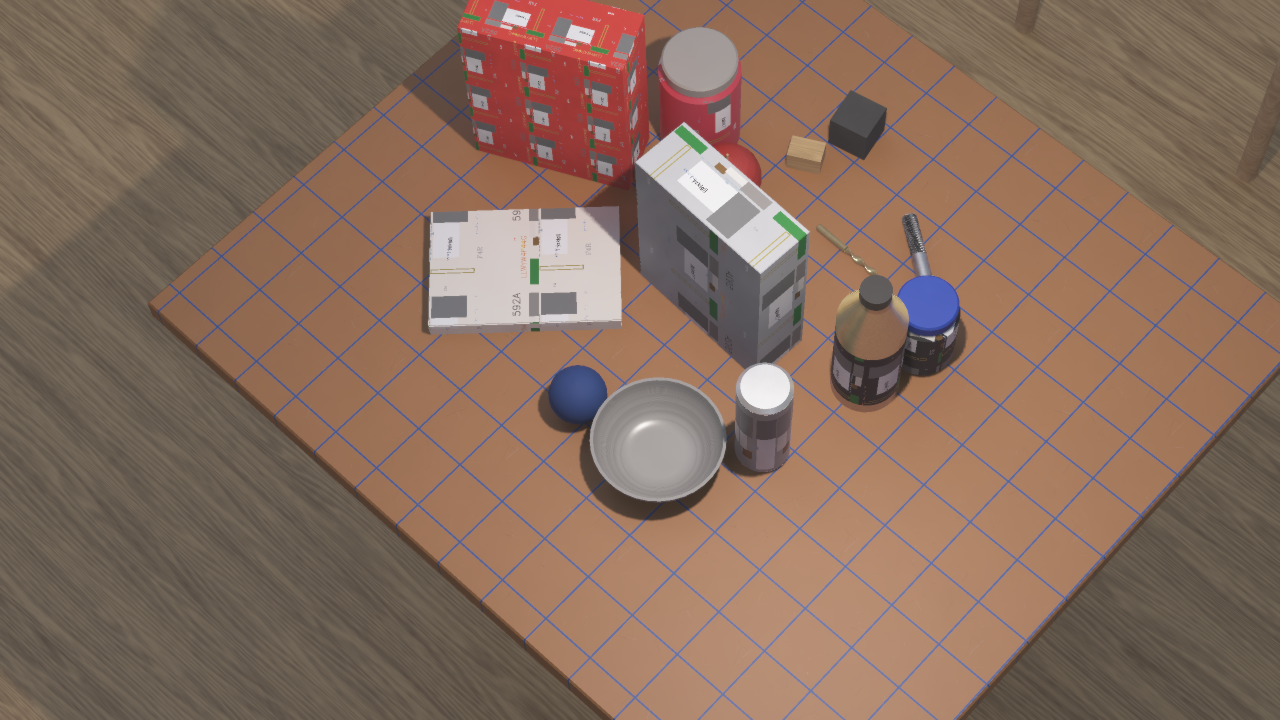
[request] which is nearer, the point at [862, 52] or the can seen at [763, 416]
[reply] can seen at [763, 416]
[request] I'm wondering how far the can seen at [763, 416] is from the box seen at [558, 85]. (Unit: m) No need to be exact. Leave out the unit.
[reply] 0.4
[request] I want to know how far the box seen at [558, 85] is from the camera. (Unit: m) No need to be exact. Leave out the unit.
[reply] 2.3
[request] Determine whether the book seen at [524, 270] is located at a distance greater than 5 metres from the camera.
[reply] No
